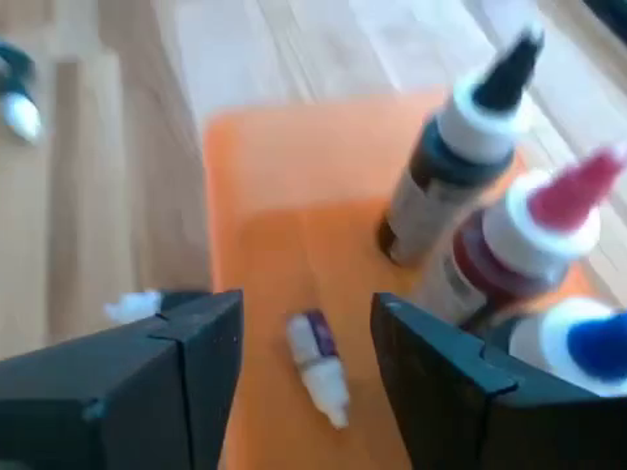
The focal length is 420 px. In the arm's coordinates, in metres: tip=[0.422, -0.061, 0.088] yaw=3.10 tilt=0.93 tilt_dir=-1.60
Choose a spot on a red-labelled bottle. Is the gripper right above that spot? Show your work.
Red-labelled bottle: pixel (519, 242)
Spot straight below the gripper: (301, 383)
Offset right in the picture ≈ 0.060 m
Offset up in the picture ≈ 0.021 m
Picture right, in the arm's axes = (cos(yaw), sin(yaw)) = (cos(3.10), sin(3.10)) = (-0.999, 0.042)
Picture up, in the arm's axes = (-sin(yaw), cos(yaw)) = (-0.042, -0.999)
Move = offset right × picture right + offset up × picture up = 0.060 × (-0.999, 0.042) + 0.021 × (-0.042, -0.999) = (-0.061, -0.018) m
Goal = tip + move = (0.422, -0.061) + (-0.061, -0.018) = (0.361, -0.079) m
Distance to move = √((-0.061)² + (-0.018)²) = 0.064 m
Lined up (within 0.02 m)? 0.064 ≥ 0.02, so no
